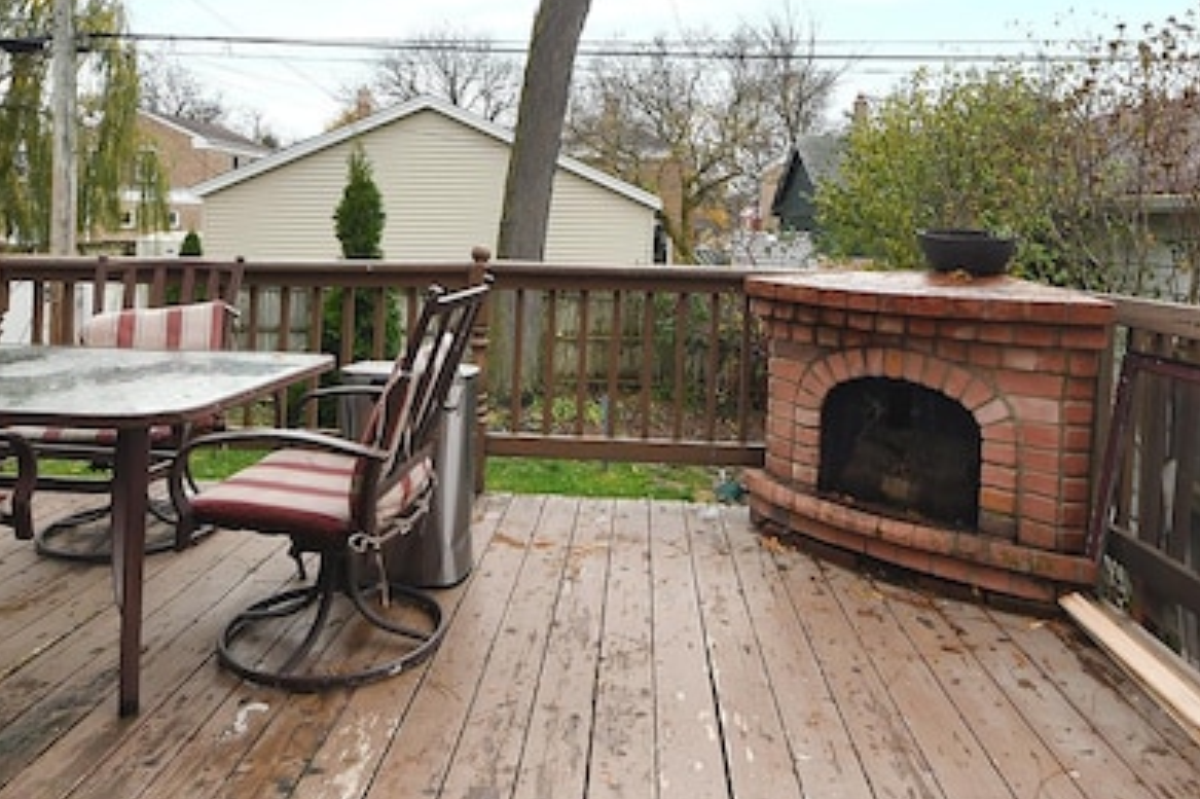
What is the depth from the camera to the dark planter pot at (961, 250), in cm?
352.1
